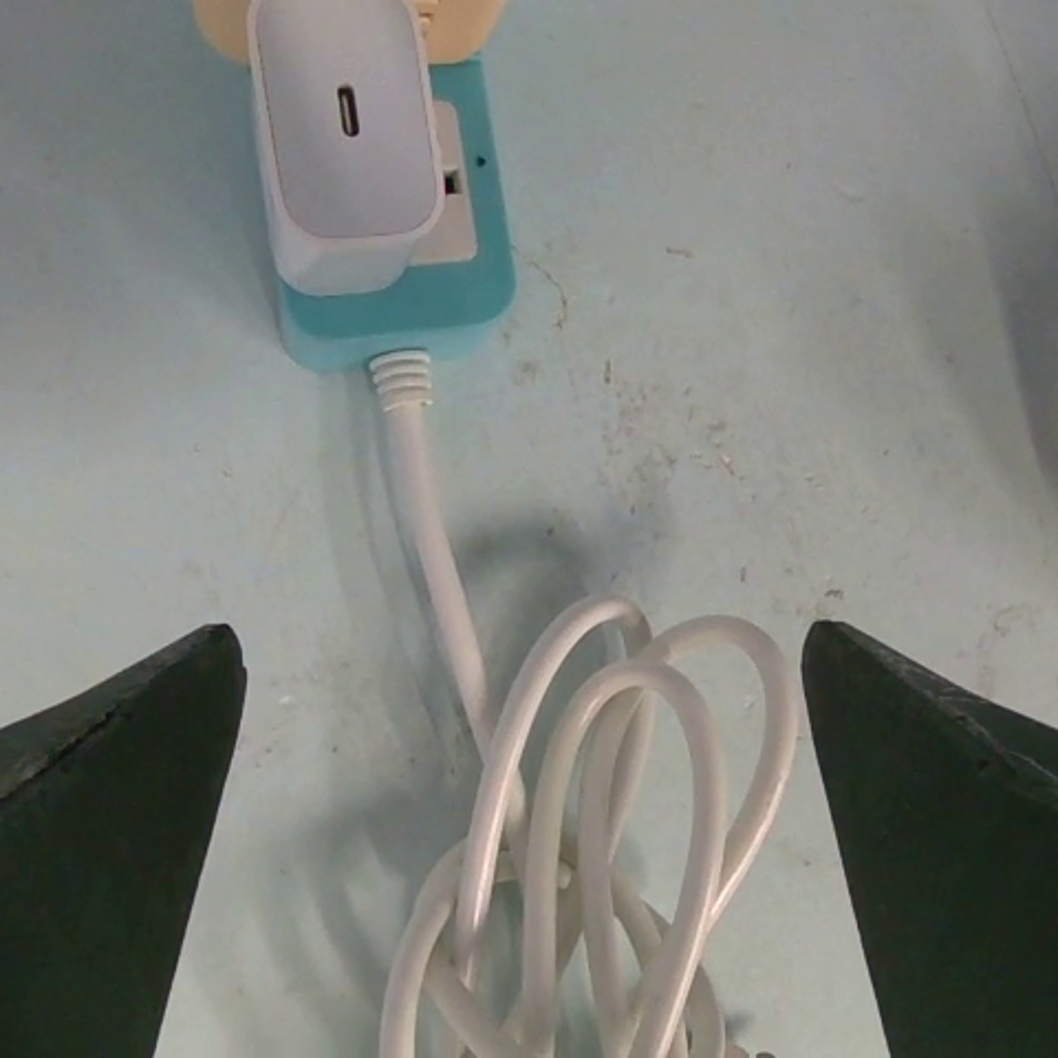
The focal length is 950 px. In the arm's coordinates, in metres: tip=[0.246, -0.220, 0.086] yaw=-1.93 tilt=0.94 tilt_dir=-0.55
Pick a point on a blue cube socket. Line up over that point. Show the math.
Blue cube socket: at (437, 314)
Where the gripper would land: (454, 621)
Offset right in the picture ~ -0.007 m
Offset up in the picture ~ 0.065 m
Picture right, in the arm's axes = (cos(yaw), sin(yaw)) = (cos(-1.93), sin(-1.93)) = (-0.352, -0.936)
Picture up, in the arm's axes = (-sin(yaw), cos(yaw)) = (0.936, -0.352)
Move = offset right * picture right + offset up * picture up = -0.007 * (-0.352, -0.936) + 0.065 * (0.936, -0.352) = (0.063, -0.016) m
New position = tip + move = (0.246, -0.220) + (0.063, -0.016) = (0.309, -0.236) m
Distance to move = sqrt(0.063**2 + (-0.016)**2) = 0.065 m
Lined up to begin with (within 0.02 m)? 0.065 >= 0.02, so no
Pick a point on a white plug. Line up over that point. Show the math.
White plug: at (340, 56)
Where the gripper would land: (454, 621)
Offset right in the picture ~ -0.029 m
Offset up in the picture ~ 0.093 m
Picture right, in the arm's axes = (cos(yaw), sin(yaw)) = (cos(-1.93), sin(-1.93)) = (-0.352, -0.936)
Picture up, in the arm's axes = (-sin(yaw), cos(yaw)) = (0.936, -0.352)
Move = offset right * picture right + offset up * picture up = -0.029 * (-0.352, -0.936) + 0.093 * (0.936, -0.352) = (0.097, -0.006) m
New position = tip + move = (0.246, -0.220) + (0.097, -0.006) = (0.343, -0.226) m
Distance to move = sqrt(0.097**2 + (-0.006)**2) = 0.097 m
Lined up to begin with (within 0.02 m)? 0.097 >= 0.02, so no
